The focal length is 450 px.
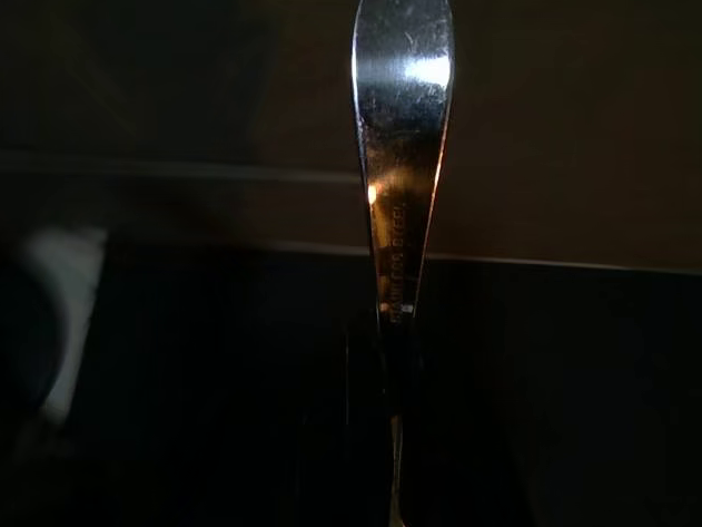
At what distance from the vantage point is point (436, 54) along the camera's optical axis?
0.249 ft

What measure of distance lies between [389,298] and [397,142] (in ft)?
0.09

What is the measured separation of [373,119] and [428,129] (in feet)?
0.03

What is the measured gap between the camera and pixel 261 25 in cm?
18.8

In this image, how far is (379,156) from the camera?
81 millimetres

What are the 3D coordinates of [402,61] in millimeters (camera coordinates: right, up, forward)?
(9, 35, 76)

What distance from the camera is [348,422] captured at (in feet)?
0.23

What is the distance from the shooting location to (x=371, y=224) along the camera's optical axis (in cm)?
8.6

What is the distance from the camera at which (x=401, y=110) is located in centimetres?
7.9

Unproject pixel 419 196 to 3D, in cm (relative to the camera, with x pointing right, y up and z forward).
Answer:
(1.3, 1.3, 8.3)

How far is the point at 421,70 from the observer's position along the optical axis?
76 millimetres

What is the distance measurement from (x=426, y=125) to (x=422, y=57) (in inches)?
0.45

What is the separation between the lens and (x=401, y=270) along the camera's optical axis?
0.08 meters

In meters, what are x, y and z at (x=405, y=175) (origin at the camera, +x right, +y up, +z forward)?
(0.010, 0.016, 0.082)

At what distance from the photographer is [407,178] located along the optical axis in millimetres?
82
